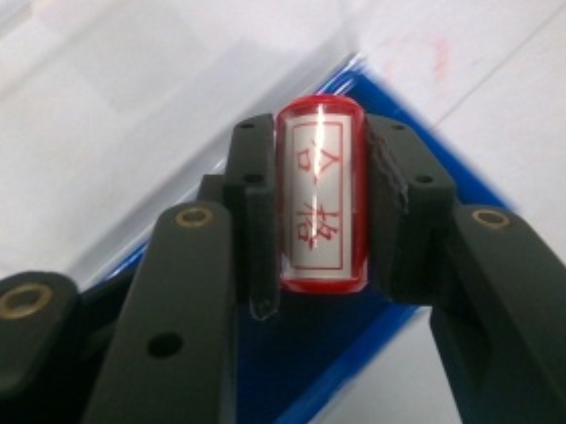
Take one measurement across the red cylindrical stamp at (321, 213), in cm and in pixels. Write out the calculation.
Actual size ~ 4.4 cm
Opposite edges: (321, 96), (321, 291)
Size in the image = 291 - 96 = 195 px
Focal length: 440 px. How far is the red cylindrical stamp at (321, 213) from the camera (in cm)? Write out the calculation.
Depth = focal length * actual size / size in the image = 440 * 4.4 / 195 = 9.9 cm
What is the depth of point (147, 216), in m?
0.173
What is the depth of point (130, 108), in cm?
18.3
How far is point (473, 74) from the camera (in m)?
0.186
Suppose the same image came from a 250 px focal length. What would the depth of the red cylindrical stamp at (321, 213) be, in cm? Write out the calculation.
Depth = focal length * actual size / size in the image = 250 * 4.4 / 195 = 5.6 cm
